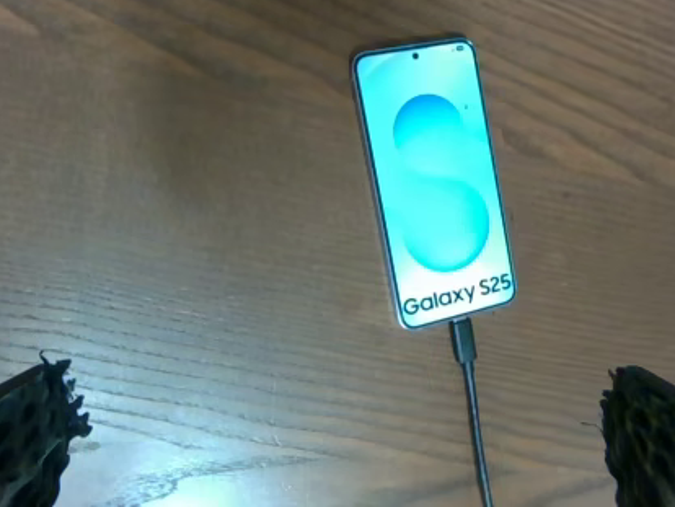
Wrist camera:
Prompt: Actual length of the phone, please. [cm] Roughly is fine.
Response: 15 cm, roughly.

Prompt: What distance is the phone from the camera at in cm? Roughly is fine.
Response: It's roughly 27 cm from the lens.

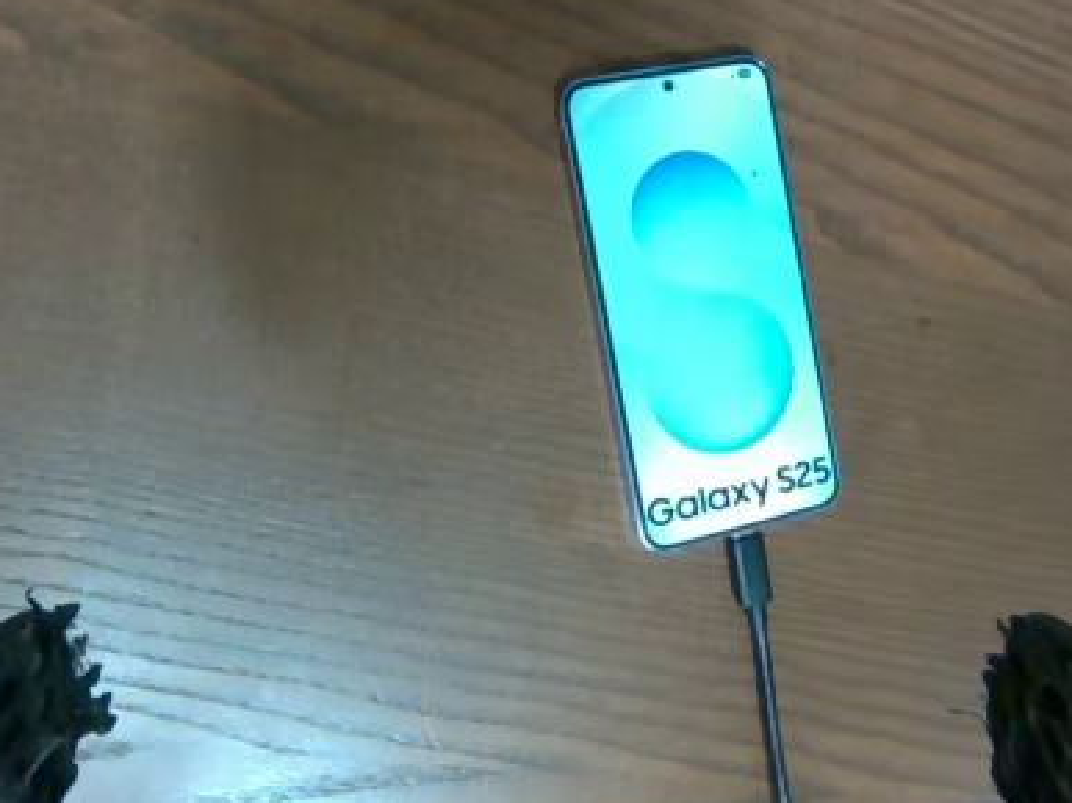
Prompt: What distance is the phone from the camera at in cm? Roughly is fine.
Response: It's roughly 27 cm from the lens.

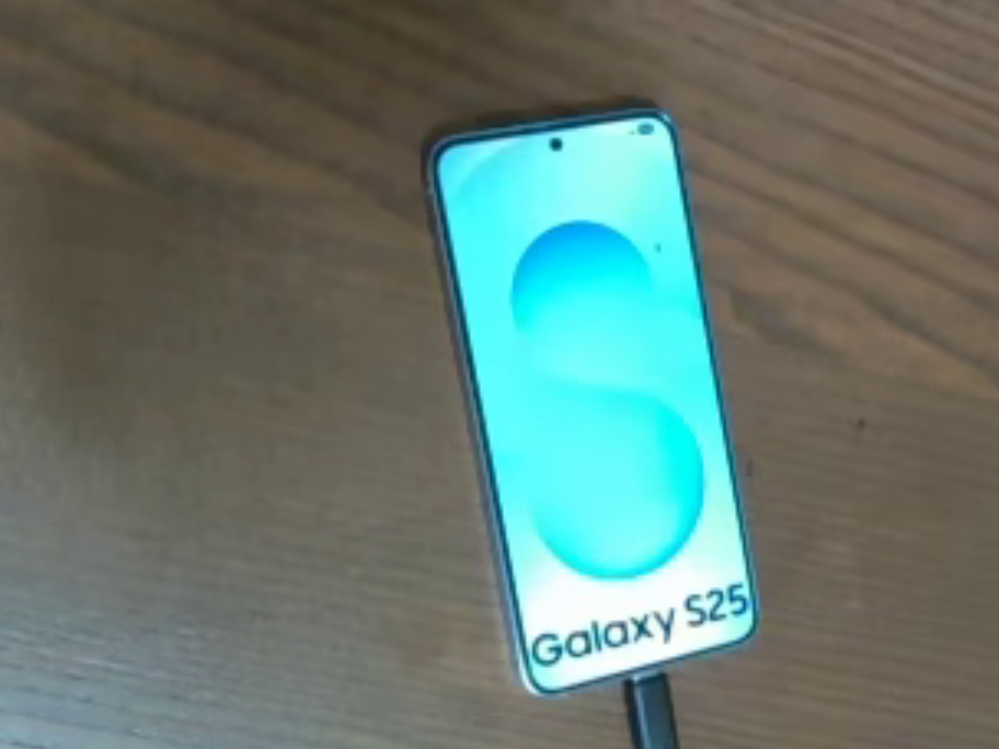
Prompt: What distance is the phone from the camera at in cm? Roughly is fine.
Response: It's roughly 27 cm from the lens.

